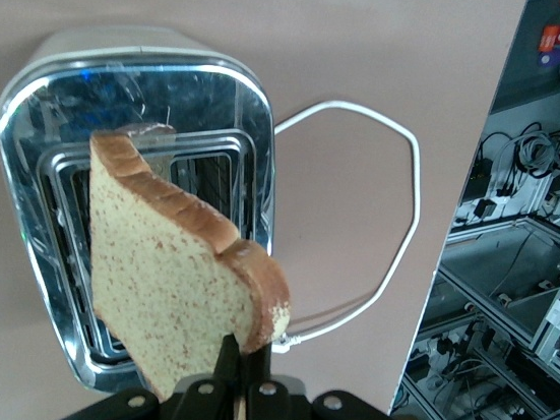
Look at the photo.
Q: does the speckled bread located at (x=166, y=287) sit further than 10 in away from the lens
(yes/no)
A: No.
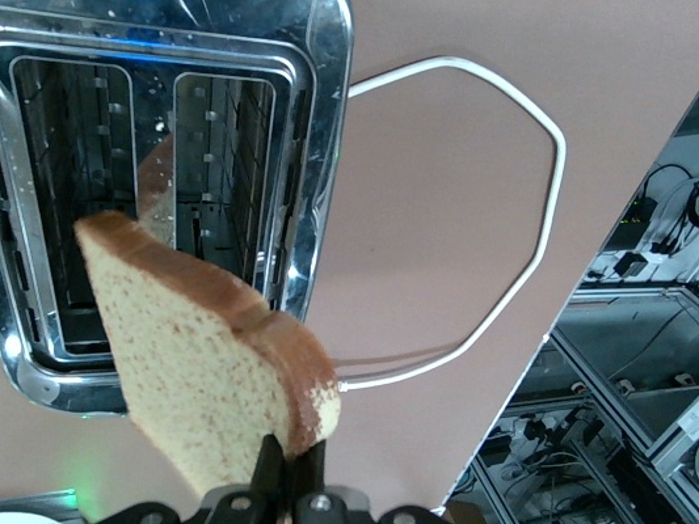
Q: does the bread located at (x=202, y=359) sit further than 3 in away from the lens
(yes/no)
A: Yes.
